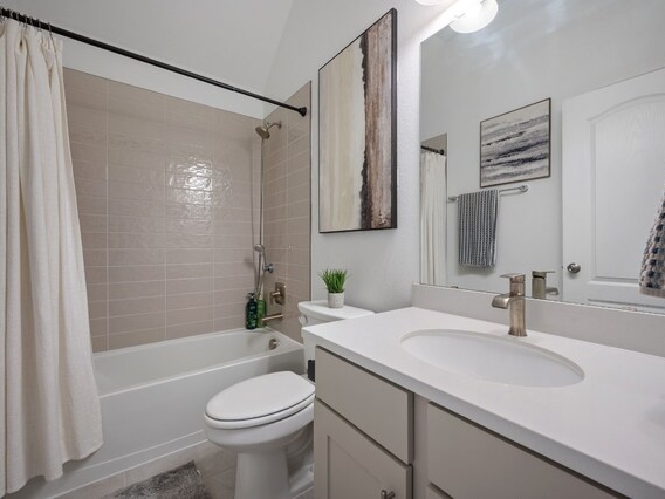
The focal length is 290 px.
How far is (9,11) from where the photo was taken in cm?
118

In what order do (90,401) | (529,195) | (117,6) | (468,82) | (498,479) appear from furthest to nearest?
1. (117,6)
2. (90,401)
3. (468,82)
4. (529,195)
5. (498,479)

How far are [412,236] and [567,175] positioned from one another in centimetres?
53

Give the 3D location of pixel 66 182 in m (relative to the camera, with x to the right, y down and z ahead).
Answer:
(-1.14, -0.29, 1.25)

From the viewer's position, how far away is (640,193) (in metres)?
0.66

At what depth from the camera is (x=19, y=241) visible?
1.15 m

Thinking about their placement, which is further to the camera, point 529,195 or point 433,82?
point 433,82

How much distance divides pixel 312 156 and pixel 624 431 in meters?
1.69

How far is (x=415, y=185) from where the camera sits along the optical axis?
1176 millimetres

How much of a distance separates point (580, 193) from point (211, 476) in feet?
6.00

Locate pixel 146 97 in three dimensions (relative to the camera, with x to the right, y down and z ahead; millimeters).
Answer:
(-1225, -1004, 1920)

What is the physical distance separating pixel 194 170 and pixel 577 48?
82.7 inches

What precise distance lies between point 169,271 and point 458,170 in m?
1.89

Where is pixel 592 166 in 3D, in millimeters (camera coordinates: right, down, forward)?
(674, -214, 736)

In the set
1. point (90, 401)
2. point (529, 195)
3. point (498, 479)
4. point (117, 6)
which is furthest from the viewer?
point (117, 6)

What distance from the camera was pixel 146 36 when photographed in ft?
6.03

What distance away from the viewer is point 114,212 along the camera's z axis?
1828mm

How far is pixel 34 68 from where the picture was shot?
1207mm

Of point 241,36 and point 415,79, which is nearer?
point 415,79

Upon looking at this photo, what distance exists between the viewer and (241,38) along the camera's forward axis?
197 cm

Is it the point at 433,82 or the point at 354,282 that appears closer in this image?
the point at 433,82

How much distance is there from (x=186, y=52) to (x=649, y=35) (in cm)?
232

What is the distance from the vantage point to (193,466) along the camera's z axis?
1.43 metres
